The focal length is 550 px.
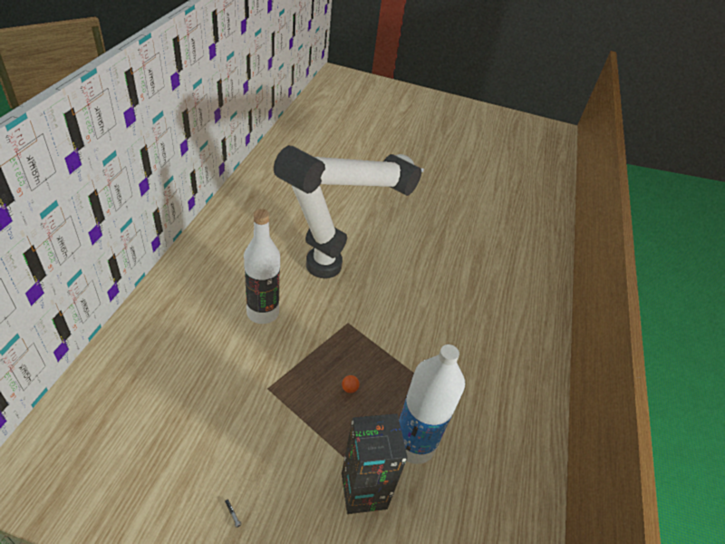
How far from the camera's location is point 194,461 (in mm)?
1033

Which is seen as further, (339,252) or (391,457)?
(339,252)

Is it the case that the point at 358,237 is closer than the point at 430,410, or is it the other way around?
the point at 430,410

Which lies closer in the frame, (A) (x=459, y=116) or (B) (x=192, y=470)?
(B) (x=192, y=470)

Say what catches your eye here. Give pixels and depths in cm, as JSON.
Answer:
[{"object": "ball", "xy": [350, 383], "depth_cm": 115.1}, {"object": "bottle", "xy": [262, 272], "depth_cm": 115.6}, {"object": "box", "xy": [372, 462], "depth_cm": 85.5}]

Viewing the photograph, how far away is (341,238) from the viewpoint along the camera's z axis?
1337 mm

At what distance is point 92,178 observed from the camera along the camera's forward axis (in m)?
1.042

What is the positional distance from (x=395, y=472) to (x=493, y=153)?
4.343 feet

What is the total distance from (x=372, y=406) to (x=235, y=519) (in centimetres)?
34.9

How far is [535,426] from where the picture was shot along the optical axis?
3.841 feet

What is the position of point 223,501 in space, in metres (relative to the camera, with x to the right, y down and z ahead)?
(-0.250, 0.413, 0.987)

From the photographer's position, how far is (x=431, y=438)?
3.306 ft

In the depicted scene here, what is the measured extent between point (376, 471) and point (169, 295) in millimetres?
695

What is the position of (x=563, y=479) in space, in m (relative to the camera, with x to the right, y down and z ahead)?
(0.401, 0.413, 1.094)

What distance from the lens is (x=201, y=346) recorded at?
1.213m

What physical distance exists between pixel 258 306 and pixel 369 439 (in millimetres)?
474

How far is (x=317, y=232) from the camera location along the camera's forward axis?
1.279m

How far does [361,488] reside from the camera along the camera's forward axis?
0.919 meters
